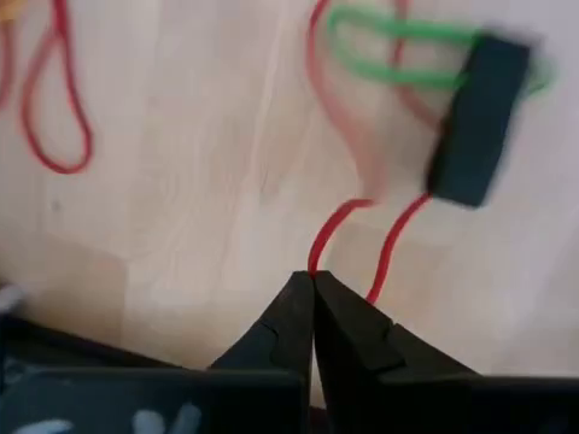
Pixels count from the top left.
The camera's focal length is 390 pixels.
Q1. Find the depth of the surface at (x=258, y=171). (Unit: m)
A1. About 0.165 metres

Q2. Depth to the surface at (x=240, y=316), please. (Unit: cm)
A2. About 19.0 centimetres

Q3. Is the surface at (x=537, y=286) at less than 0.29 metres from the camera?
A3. Yes

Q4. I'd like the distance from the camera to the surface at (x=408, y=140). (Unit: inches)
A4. About 6.2 inches

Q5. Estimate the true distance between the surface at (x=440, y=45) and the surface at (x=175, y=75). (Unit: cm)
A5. About 10.1 centimetres

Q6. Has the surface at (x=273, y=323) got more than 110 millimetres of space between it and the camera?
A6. No

